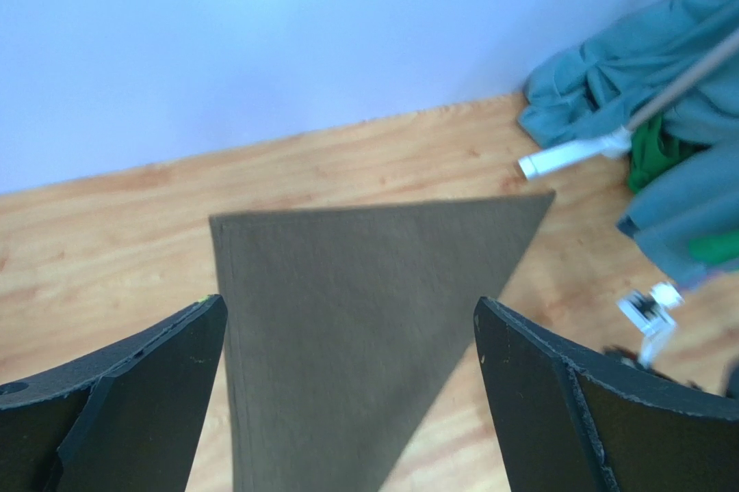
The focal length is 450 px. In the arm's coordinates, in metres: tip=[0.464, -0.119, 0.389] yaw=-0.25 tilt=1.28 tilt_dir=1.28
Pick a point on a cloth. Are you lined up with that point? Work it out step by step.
Cloth: at (353, 284)
Spot straight below the gripper: (301, 396)
Error right in the picture ≈ 0.057 m
Error up in the picture ≈ 0.133 m
Picture right, in the arm's axes = (cos(yaw), sin(yaw)) = (cos(-0.25), sin(-0.25)) = (0.969, -0.247)
Picture up, in the arm's axes = (-sin(yaw), cos(yaw)) = (0.247, 0.969)
Move = error right × picture right + error up × picture up = 0.057 × (0.969, -0.247) + 0.133 × (0.247, 0.969) = (0.088, 0.115) m
Goal = tip + move = (0.464, -0.119) + (0.088, 0.115) = (0.552, -0.004) m
Length of the move = √(0.088² + 0.115²) = 0.145 m
Lined up (within 0.02 m)? 0.145 ≥ 0.02, so no
